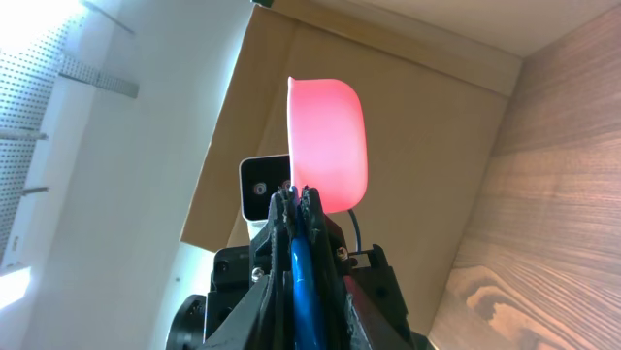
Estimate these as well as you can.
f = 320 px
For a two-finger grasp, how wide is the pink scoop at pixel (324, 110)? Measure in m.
0.034m
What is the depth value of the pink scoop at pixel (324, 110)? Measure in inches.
5.3in
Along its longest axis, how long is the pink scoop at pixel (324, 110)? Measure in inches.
2.4in
